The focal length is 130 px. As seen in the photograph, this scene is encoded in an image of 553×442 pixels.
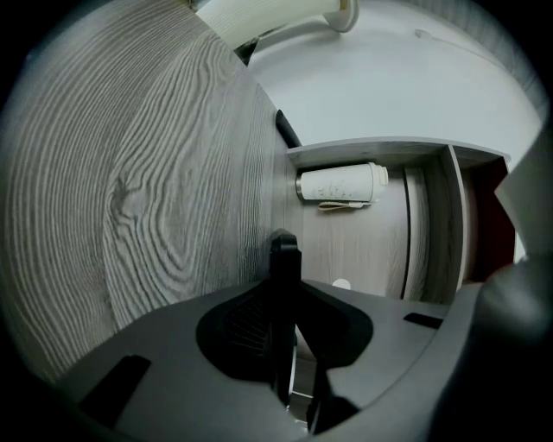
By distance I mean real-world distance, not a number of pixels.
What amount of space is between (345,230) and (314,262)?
11.8 cm

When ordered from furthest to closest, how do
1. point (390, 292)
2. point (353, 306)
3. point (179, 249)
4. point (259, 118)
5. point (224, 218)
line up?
point (390, 292)
point (259, 118)
point (224, 218)
point (179, 249)
point (353, 306)

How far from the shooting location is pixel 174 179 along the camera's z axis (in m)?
0.073

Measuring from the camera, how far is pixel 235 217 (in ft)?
0.423

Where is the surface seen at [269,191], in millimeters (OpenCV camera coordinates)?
(-12, -42, 188)

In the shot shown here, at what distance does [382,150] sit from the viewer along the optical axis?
19.3 centimetres

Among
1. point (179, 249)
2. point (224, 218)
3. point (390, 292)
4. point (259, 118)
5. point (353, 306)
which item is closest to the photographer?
point (353, 306)

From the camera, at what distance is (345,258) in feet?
1.001

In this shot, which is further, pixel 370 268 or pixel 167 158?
pixel 370 268

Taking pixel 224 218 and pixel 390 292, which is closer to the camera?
pixel 224 218

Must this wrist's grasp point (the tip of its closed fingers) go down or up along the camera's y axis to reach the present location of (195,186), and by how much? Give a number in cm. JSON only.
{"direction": "up", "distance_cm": 7.8}

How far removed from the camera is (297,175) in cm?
30.2

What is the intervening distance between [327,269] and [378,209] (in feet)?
0.667

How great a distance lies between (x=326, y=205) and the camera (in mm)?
302

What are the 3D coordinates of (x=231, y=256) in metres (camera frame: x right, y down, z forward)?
(-0.046, 0.037, 0.123)

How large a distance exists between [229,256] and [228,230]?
2.6 cm

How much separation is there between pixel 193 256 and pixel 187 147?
0.270 ft

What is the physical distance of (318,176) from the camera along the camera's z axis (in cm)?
27.7

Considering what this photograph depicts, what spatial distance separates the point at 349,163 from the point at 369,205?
11.9cm

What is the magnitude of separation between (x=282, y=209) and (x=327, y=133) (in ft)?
0.640

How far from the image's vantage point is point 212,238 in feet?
0.341

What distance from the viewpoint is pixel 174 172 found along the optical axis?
72mm

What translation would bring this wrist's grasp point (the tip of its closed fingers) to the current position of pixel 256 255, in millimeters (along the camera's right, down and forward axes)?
(-35, -8, 52)

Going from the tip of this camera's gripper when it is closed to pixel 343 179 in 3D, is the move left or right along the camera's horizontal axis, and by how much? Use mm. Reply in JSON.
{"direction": "right", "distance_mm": 129}

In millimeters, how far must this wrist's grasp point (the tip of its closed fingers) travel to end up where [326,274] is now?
262

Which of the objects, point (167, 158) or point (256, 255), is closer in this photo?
point (167, 158)

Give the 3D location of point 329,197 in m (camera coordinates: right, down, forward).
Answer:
(0.117, -0.051, 0.279)
